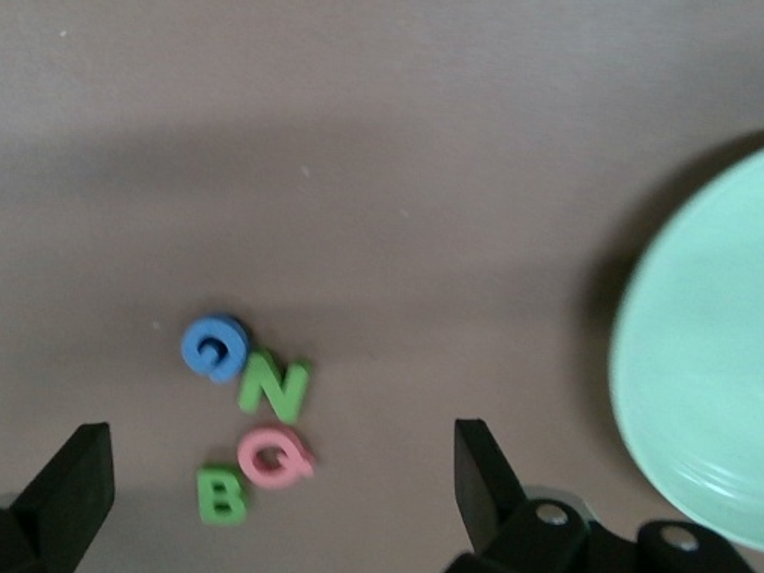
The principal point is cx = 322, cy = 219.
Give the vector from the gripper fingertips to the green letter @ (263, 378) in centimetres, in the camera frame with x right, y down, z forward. -1.8, 1.8, 12.1
